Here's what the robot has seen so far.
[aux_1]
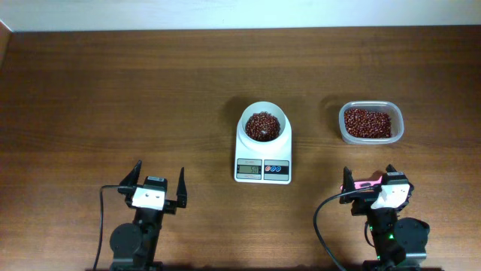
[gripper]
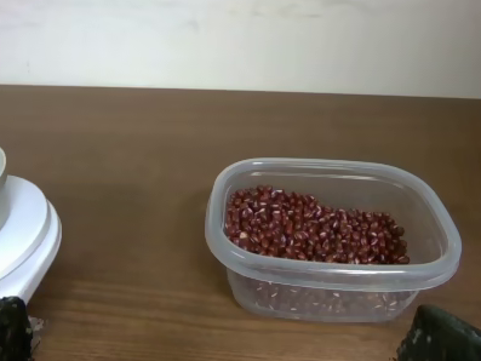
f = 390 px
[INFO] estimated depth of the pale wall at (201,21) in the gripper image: 55.8 cm.
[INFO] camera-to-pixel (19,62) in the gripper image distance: 59.4 cm.
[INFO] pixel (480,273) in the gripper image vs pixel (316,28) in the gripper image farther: Pixel (316,28) in the gripper image.
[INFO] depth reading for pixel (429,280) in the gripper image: 23.0 cm.
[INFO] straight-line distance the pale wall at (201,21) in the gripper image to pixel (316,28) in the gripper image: 16.5 cm.
